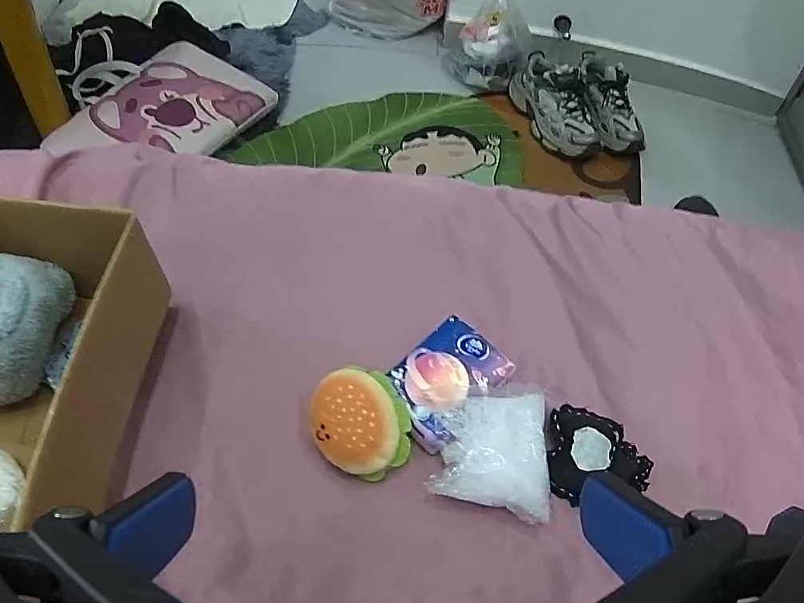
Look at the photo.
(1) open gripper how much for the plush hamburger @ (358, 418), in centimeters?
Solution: 5.3 centimeters
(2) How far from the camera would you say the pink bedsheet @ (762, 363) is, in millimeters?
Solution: 373 millimeters
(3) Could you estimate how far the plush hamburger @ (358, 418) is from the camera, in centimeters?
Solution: 31.8 centimeters
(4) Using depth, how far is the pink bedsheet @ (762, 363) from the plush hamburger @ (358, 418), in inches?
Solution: 11.6 inches
